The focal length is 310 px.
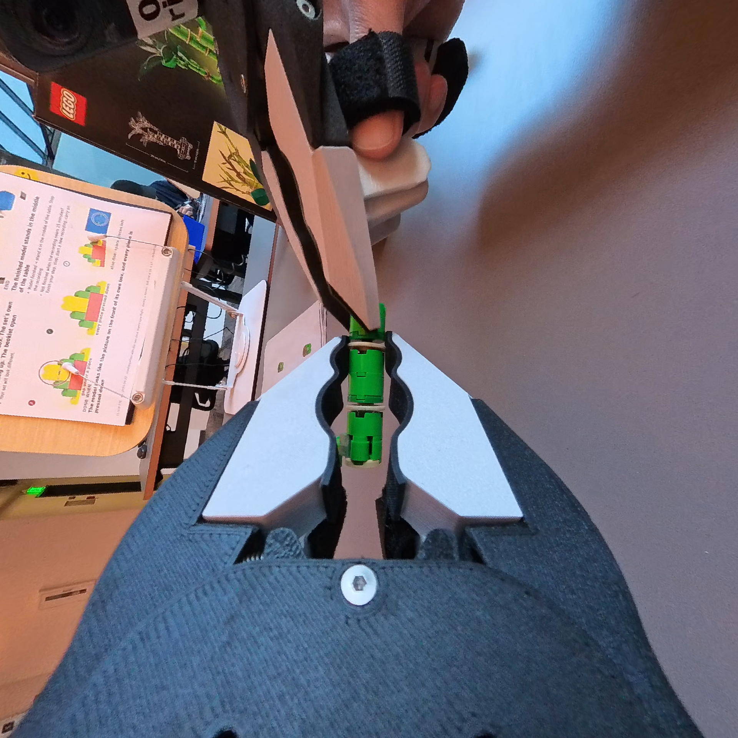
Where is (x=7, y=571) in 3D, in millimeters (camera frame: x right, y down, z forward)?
(-5625, 3153, 4823)

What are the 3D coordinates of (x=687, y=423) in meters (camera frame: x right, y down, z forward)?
(0.104, 0.018, 0.101)

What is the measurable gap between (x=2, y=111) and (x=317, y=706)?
540.9 cm

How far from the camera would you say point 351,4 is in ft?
0.357

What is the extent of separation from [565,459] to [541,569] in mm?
87

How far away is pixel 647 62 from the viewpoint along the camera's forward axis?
0.125 metres

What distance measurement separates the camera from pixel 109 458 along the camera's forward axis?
355.2 centimetres

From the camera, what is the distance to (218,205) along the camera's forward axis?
160.1 cm

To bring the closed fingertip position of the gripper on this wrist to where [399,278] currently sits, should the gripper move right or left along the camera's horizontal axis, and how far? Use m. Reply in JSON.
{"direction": "right", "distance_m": 0.023}

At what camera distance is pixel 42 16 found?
10.9 centimetres

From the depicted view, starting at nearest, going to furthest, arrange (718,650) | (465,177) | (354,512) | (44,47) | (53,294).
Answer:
(718,650) < (44,47) < (465,177) < (354,512) < (53,294)

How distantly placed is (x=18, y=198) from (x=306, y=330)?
385 mm

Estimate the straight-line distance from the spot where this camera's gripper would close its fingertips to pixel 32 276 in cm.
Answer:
46.9

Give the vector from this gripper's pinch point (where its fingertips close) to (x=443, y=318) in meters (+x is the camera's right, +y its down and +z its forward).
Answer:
(0.047, -0.017, 0.039)

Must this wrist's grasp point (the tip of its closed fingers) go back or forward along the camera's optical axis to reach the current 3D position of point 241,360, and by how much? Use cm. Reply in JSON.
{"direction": "forward", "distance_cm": 36.8}

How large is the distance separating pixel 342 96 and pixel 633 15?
5.35 inches

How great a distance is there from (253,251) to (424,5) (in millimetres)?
554

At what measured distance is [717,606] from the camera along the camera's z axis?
0.090 m

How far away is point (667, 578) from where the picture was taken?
9.9 centimetres

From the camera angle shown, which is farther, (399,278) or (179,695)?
(399,278)

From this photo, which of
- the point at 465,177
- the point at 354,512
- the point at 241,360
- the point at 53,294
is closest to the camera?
the point at 465,177

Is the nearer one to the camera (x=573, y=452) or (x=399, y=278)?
(x=573, y=452)

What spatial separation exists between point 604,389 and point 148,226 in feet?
1.692

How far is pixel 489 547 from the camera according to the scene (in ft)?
0.192

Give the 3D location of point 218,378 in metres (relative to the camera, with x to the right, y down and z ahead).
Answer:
(-1.211, 0.076, 2.486)

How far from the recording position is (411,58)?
110 millimetres

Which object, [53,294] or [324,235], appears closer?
[324,235]
